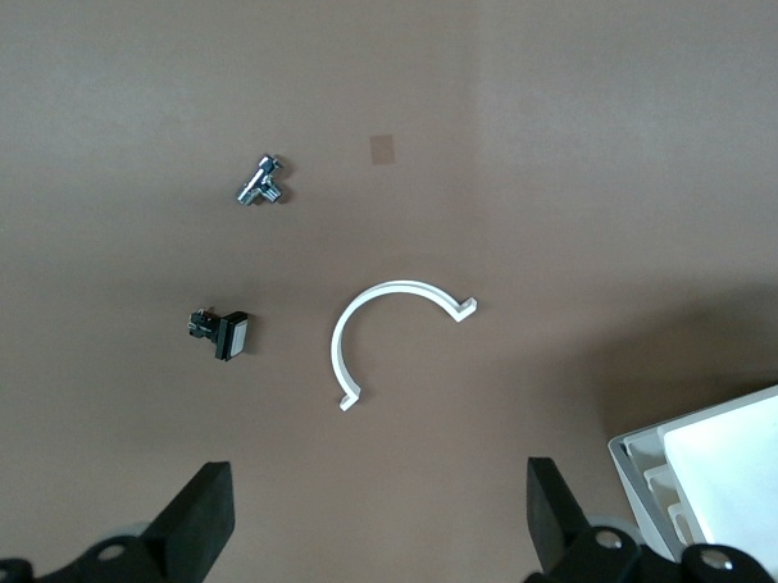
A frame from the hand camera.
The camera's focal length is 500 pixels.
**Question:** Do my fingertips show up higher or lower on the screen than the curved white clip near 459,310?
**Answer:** The fingertips are lower in the photo.

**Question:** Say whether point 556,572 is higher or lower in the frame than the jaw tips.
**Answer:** In the frame, point 556,572 appears lower than the jaw tips.

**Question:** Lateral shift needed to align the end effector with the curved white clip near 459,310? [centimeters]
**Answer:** Maybe 6.0 cm to the right.

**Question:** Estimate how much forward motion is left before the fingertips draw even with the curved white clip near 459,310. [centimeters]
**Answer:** The curved white clip near 459,310: 38.6 cm.

